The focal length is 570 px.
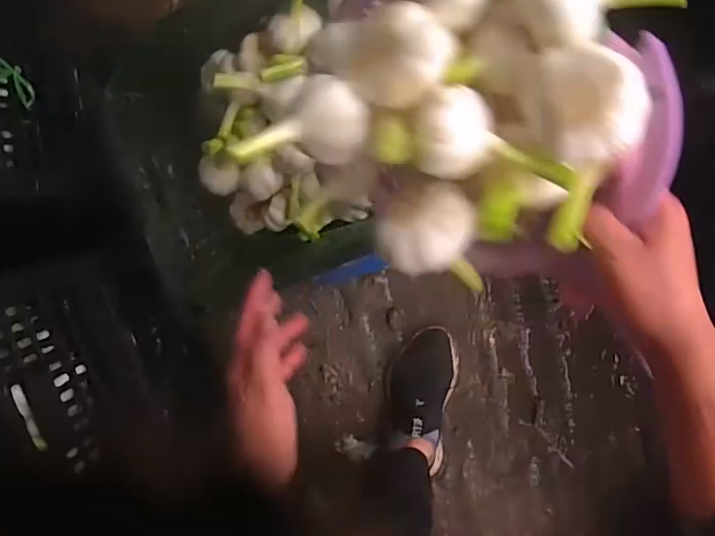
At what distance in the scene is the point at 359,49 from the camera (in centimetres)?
30.1

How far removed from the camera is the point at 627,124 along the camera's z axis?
255mm

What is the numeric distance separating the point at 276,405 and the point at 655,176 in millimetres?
286

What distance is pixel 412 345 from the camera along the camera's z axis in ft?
2.765

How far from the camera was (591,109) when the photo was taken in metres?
0.251

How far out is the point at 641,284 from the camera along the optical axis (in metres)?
0.289

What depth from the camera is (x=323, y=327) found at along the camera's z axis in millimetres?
858

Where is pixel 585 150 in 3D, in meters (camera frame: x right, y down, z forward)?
(0.109, -0.061, 0.261)

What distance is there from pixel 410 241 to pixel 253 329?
0.510 ft

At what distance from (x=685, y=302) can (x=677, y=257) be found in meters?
0.026

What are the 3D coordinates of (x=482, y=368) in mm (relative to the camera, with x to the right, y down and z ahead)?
(189, 152, 844)

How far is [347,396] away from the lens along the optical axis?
87.0 centimetres

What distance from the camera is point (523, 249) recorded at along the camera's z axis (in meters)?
0.368

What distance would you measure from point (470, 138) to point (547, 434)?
69.4cm

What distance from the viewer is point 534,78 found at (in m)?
0.270

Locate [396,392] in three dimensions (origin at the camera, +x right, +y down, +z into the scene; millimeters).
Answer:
(58, 188, 853)
